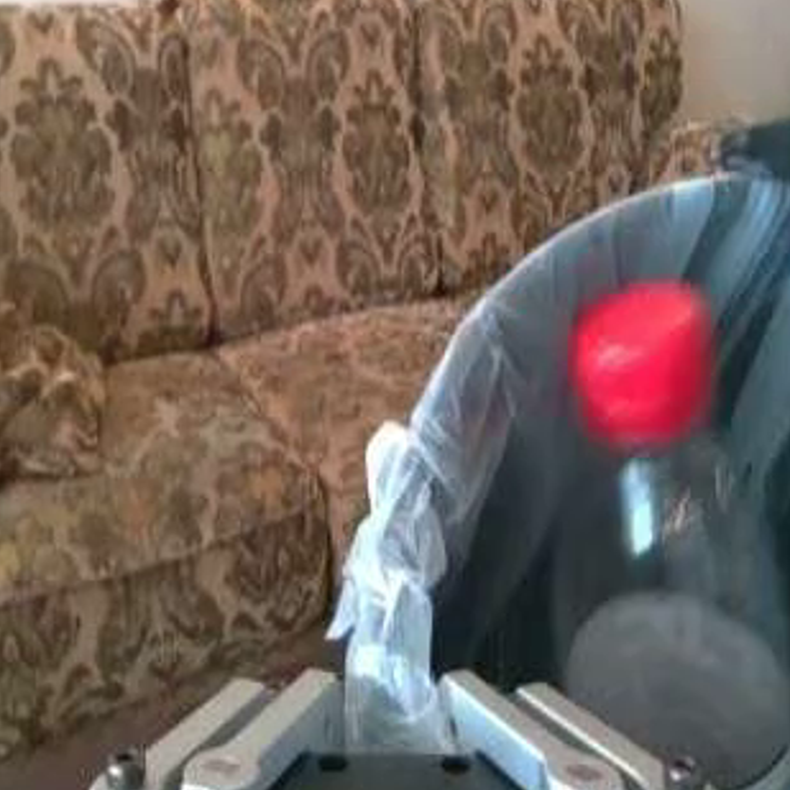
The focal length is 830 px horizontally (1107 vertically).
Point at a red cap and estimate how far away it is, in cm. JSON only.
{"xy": [642, 343], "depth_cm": 25.1}
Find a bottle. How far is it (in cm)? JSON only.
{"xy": [683, 663], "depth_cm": 25.2}
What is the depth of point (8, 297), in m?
1.514
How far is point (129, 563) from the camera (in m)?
1.095
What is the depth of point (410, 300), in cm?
186.3
